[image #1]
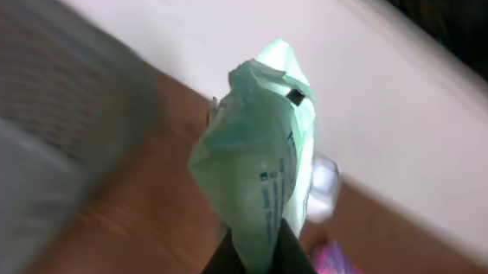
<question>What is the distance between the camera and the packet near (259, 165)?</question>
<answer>6.9 centimeters</answer>
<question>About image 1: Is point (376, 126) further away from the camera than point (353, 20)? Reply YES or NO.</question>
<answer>YES</answer>
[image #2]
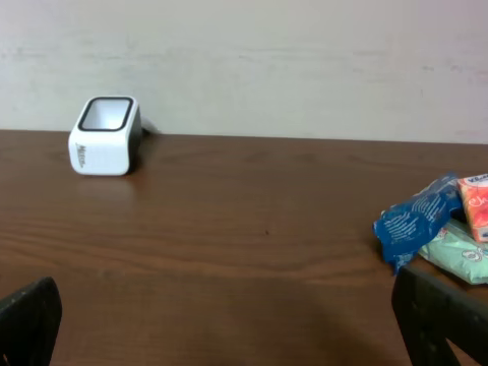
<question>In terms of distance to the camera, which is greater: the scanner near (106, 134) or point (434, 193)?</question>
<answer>the scanner near (106, 134)</answer>
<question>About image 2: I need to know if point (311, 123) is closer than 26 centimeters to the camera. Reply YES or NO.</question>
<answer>NO</answer>
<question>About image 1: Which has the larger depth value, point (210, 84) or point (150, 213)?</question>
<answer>point (210, 84)</answer>
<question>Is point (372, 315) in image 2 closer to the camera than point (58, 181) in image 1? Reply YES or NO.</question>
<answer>YES</answer>
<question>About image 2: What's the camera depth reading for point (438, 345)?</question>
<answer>8.5 centimeters</answer>
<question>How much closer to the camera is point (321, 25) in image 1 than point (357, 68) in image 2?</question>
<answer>8.7 centimeters</answer>
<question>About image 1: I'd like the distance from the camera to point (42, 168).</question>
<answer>42.9 centimeters</answer>
